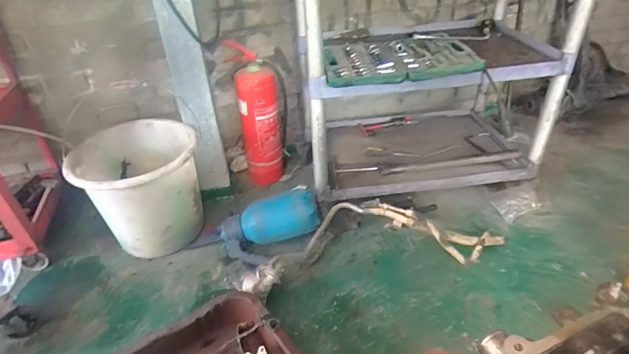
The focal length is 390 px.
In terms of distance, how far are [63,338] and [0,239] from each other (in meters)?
0.34

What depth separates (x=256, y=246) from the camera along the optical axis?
1077 mm

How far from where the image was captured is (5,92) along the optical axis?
1001 millimetres

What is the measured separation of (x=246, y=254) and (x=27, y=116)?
70.6 cm

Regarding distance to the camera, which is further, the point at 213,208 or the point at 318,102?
the point at 213,208

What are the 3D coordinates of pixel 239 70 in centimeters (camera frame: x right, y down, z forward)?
(-23.9, -34.1, 124.0)

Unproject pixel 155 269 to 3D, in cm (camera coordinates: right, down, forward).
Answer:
(-42.6, 24.8, 103.9)

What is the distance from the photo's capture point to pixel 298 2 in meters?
1.10

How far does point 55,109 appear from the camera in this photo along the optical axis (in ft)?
3.54

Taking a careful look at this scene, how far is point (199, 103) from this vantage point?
42.16 inches

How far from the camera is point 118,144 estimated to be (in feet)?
3.57

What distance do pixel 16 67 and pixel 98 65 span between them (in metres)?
0.19

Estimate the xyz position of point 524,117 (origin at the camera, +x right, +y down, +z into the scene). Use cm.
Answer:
(58.5, -16.5, 107.8)

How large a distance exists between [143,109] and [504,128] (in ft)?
3.49

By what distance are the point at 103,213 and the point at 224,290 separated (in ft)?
1.29

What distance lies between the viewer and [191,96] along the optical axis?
107.2 cm

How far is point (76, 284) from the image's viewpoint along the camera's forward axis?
1.01 metres

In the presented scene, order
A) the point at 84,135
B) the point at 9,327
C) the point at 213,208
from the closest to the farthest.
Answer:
1. the point at 9,327
2. the point at 84,135
3. the point at 213,208

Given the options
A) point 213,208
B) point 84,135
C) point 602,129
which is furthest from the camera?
point 602,129

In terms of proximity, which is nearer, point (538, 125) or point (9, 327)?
point (9, 327)

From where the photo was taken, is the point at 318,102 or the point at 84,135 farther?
the point at 84,135

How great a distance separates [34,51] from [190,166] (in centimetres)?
50.3

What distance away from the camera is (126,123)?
107.6 centimetres
